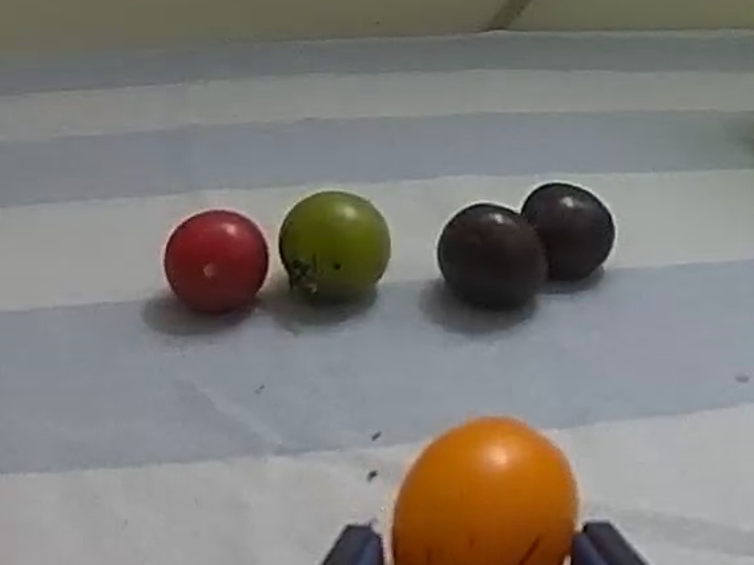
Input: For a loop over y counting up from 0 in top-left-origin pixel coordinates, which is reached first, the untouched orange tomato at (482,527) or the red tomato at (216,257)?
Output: The red tomato.
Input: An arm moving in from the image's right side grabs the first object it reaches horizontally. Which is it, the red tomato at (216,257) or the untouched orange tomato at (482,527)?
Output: The untouched orange tomato.
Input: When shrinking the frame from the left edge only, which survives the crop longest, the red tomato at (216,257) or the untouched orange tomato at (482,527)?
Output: The untouched orange tomato.
